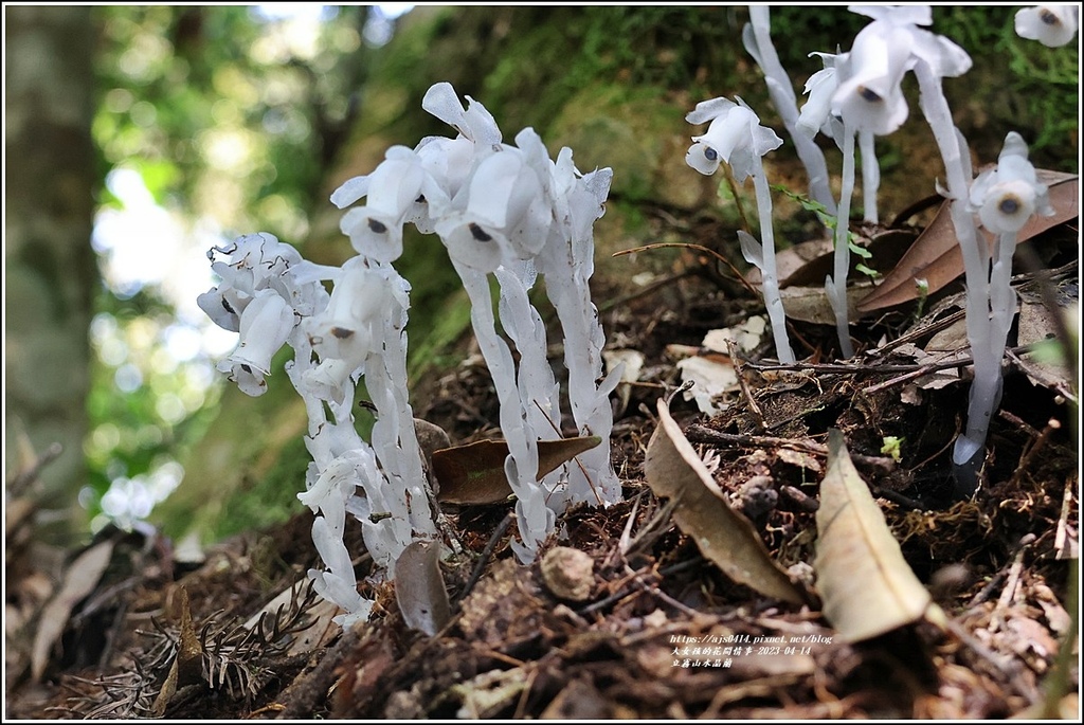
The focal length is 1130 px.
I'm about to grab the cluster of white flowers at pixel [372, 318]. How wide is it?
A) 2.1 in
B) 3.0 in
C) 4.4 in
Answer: C
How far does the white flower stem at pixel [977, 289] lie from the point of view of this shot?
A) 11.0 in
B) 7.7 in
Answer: A
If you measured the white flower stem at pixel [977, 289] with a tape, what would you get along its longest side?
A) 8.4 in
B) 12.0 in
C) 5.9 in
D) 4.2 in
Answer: D
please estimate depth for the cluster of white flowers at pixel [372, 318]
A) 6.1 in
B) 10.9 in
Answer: B
